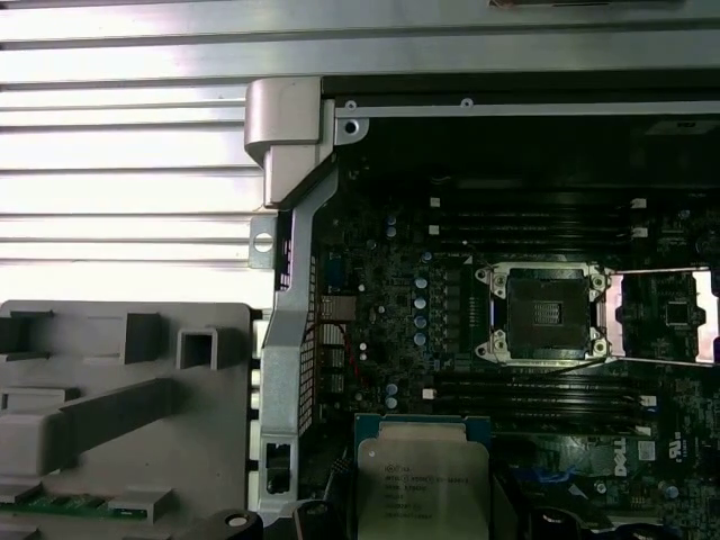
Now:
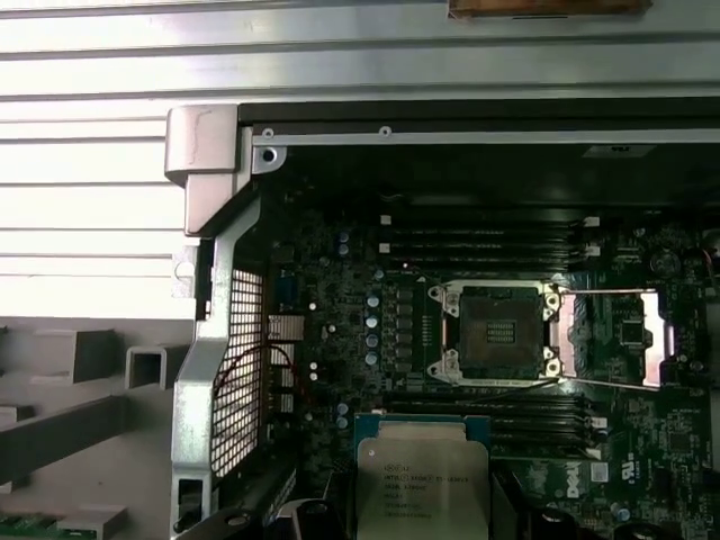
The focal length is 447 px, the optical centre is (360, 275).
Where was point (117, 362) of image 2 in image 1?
[162, 346]
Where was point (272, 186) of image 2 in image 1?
[346, 160]
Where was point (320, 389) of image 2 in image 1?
[368, 371]
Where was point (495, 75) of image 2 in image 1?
[536, 62]
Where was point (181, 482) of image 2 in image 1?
[269, 446]
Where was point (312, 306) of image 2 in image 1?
[361, 288]
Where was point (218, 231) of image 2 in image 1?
[296, 203]
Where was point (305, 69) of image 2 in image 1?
[348, 56]
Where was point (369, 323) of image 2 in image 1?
[417, 304]
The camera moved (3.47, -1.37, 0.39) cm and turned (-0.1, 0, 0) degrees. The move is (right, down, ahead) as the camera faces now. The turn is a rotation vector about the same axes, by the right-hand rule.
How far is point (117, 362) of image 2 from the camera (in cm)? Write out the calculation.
Match in image 1: (162, 346)
Lens distortion: small
Without the rotation = (162, 346) rotated by (0.1, 0, 0) degrees = (162, 345)
Disparity in x = 162 - 117 = 45 px
Pixels from centre = 162 - 360 = -198 px
Depth = (focal length * move right - pixels from centre * move ahead) / disparity = (447 * 3.47 - (-198) * 0.39) / 45 = (1551.09 - (-77.22)) / 45 = 1628.31 / 45 = 36.2 cm
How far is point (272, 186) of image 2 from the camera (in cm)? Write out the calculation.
Match in image 1: (346, 160)
Lens distortion: small
Without the rotation = (346, 160) rotated by (0.1, 0, 0) degrees = (346, 159)
Disparity in x = 346 - 272 = 74 px
Pixels from centre = 346 - 360 = -14 px
Depth = (focal length * move right - pixels from centre * move ahead) / disparity = (447 * 3.47 - (-14) * 0.39) / 74 = (1551.09 - (-5.46)) / 74 = 1556.55 / 74 = 21.0 cm
